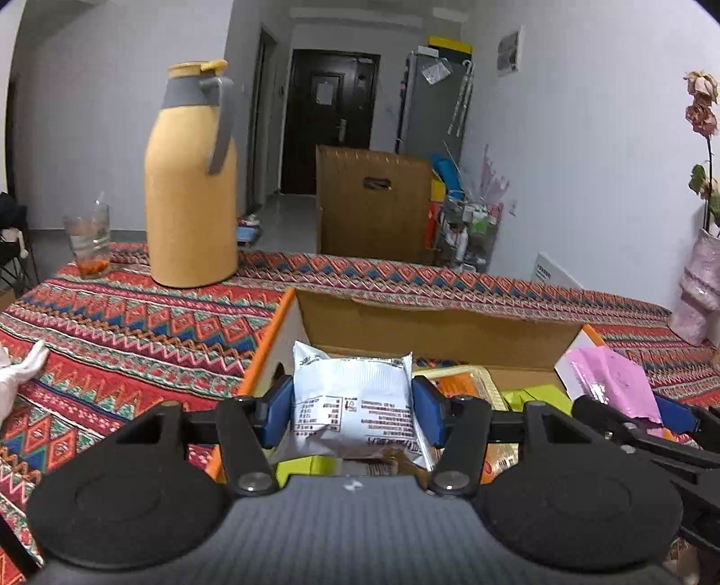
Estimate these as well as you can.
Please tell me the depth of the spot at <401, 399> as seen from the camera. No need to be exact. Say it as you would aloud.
thirteen centimetres
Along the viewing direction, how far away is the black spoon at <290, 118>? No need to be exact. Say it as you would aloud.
black spoon not found
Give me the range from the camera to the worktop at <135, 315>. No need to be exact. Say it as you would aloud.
thirty-five centimetres
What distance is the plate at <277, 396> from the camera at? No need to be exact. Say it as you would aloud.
plate not found
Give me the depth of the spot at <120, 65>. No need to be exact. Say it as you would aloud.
one hundred seventy-four centimetres
